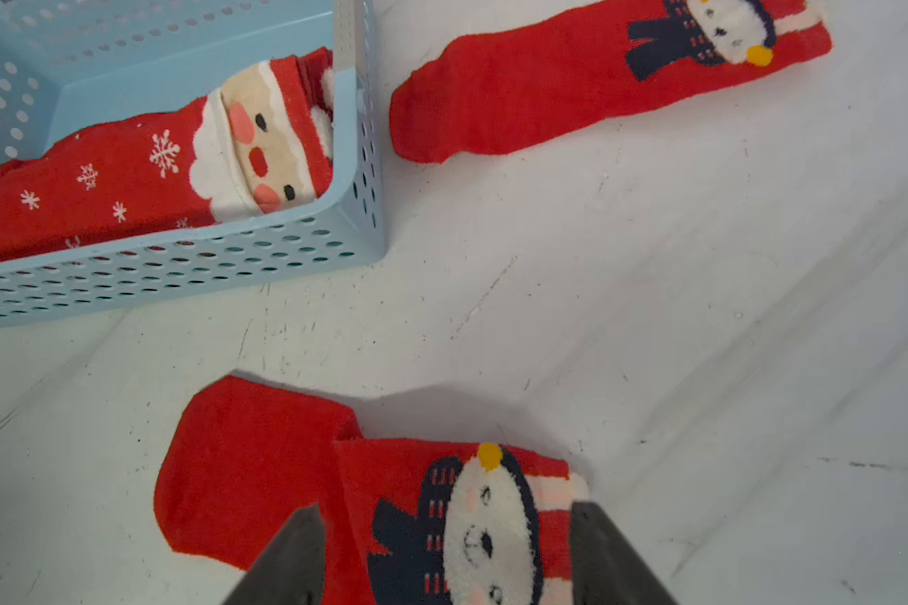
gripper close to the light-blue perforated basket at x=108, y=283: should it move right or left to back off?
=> right
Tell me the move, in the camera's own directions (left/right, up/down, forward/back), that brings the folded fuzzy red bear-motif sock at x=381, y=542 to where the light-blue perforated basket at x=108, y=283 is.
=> left 157 mm, up 100 mm and forward 58 mm
